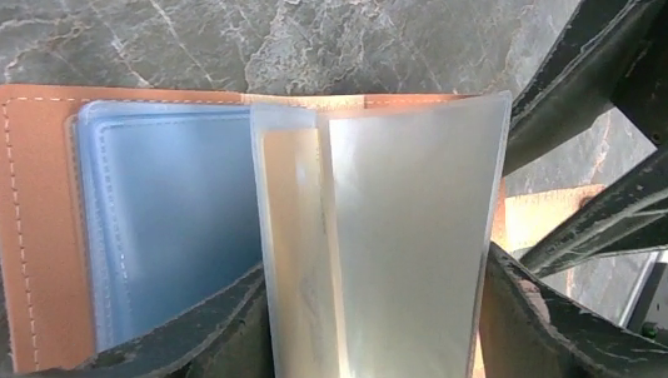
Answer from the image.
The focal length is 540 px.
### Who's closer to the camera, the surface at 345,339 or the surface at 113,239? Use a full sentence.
Measured from the camera, the closer of the surface at 345,339 and the surface at 113,239 is the surface at 113,239.

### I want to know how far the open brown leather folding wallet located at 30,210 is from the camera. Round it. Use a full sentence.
The picture puts the open brown leather folding wallet located at 30,210 at a depth of 5 inches.

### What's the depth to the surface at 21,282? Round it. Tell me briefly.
The scene depth at the surface at 21,282 is 5 inches.

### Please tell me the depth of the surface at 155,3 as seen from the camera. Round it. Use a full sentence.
The camera is separated from the surface at 155,3 by 6 inches.

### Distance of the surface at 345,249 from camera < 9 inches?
yes

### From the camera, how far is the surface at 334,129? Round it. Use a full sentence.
From the viewpoint of this photo, the surface at 334,129 is 6 inches away.

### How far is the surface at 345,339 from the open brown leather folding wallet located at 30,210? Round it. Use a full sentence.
The open brown leather folding wallet located at 30,210 lies at a distance from the surface at 345,339 of about 4 inches.

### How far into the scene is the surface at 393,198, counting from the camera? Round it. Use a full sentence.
The camera is separated from the surface at 393,198 by 6 inches.

